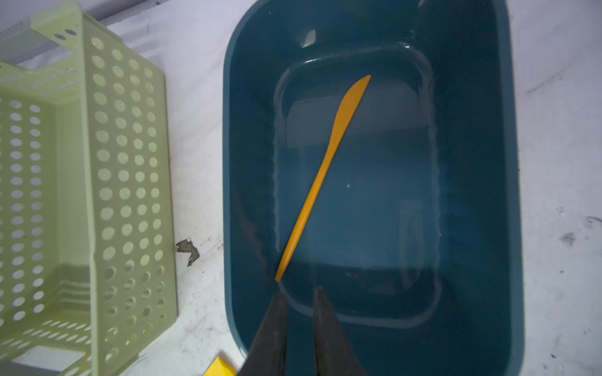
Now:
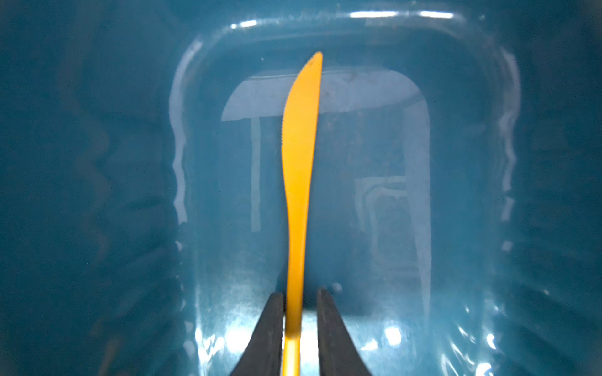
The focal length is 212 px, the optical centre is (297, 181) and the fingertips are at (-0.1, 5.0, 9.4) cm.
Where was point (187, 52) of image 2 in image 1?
[282, 75]
